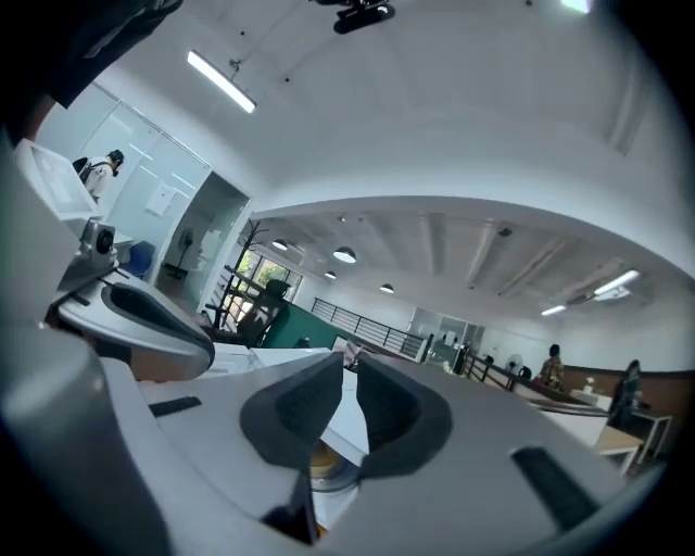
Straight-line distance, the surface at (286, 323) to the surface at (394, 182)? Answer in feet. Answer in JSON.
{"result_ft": 5.2}
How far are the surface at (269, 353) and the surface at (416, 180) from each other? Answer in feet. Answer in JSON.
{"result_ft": 5.1}
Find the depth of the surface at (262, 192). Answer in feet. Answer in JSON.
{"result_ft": 9.4}
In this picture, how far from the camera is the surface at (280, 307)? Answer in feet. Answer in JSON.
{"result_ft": 4.4}
